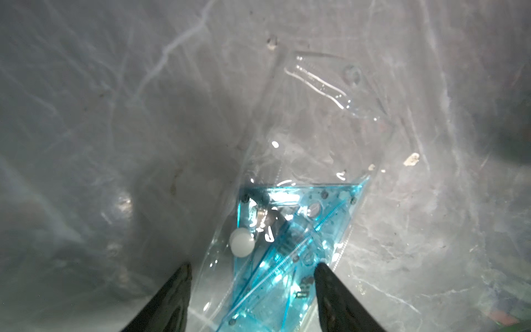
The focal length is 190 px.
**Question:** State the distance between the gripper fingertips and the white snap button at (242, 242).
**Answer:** The white snap button at (242, 242) is 0.016 meters away.

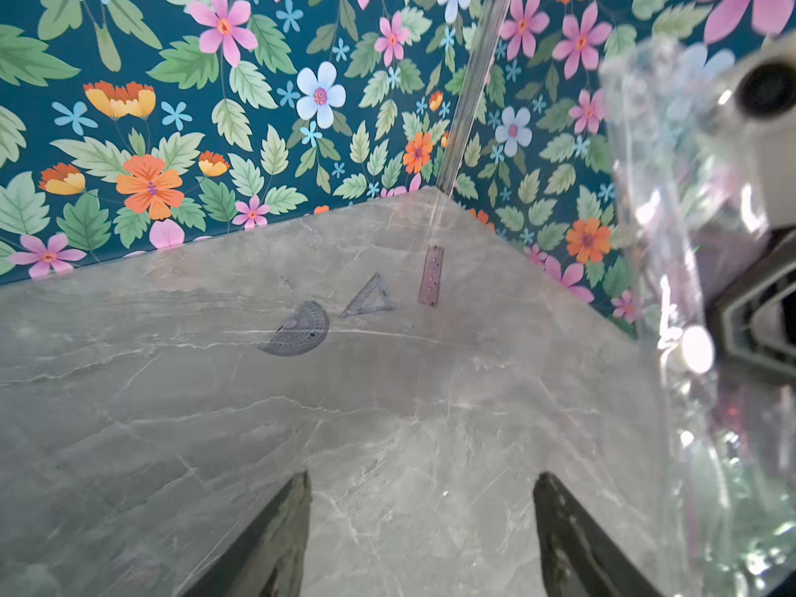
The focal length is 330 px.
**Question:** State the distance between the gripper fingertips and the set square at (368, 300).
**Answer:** The set square at (368, 300) is 0.423 meters away.

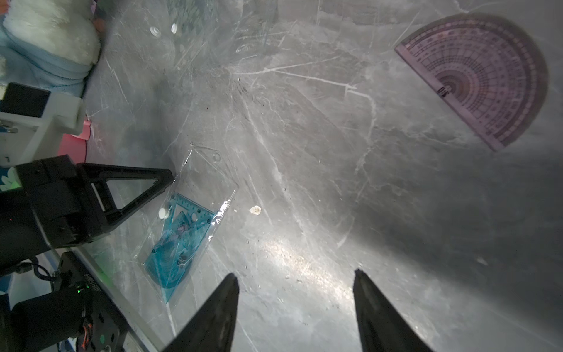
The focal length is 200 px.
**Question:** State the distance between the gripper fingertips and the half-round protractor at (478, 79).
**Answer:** The half-round protractor at (478, 79) is 0.173 meters away.

